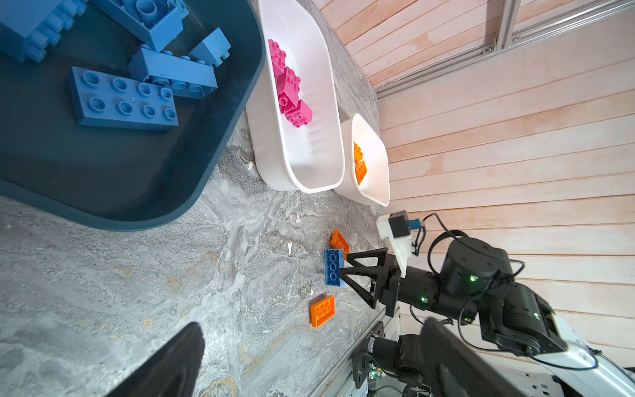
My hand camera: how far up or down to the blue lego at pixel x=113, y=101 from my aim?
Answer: 7.8 cm up
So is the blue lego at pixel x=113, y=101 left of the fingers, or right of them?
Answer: left
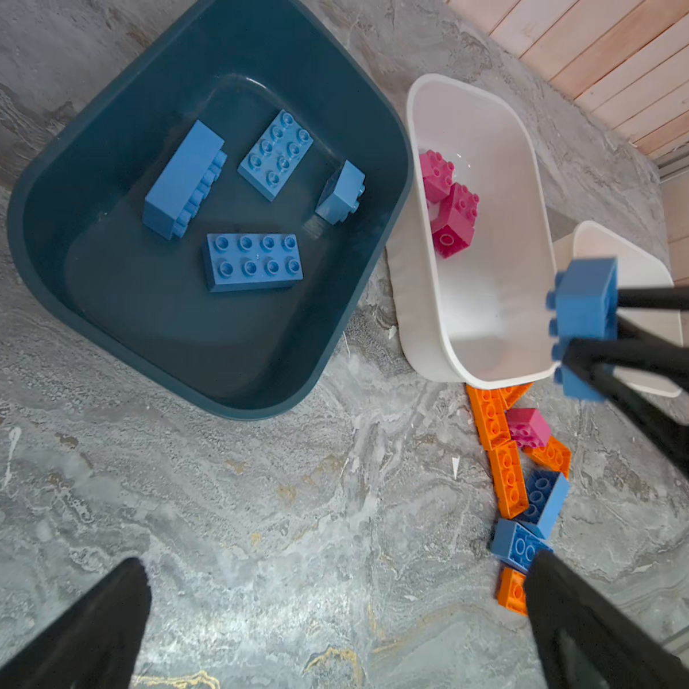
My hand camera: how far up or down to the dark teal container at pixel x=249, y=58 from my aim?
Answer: 14.2 cm up
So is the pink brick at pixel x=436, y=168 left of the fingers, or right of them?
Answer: right
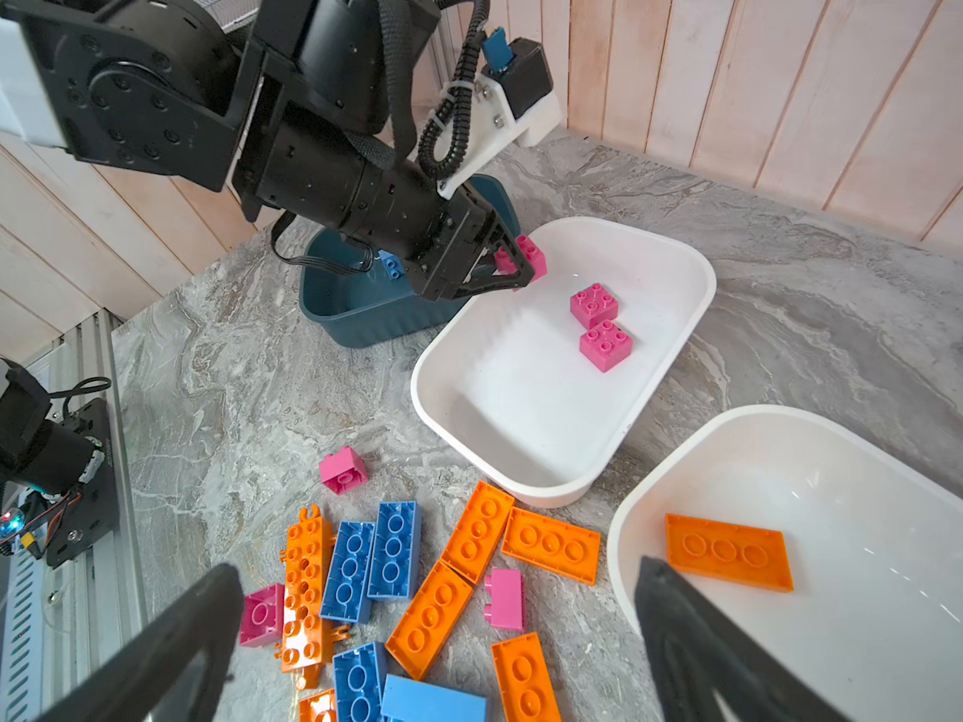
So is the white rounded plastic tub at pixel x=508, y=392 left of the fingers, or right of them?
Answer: right
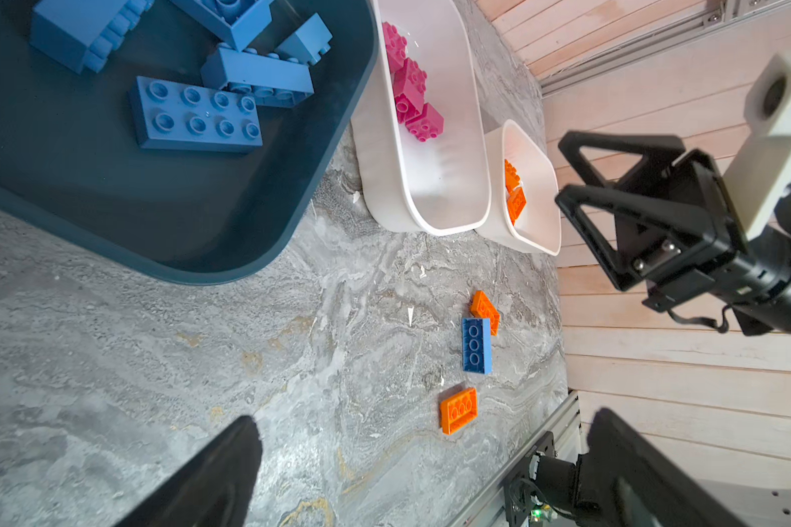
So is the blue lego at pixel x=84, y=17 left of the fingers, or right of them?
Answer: left
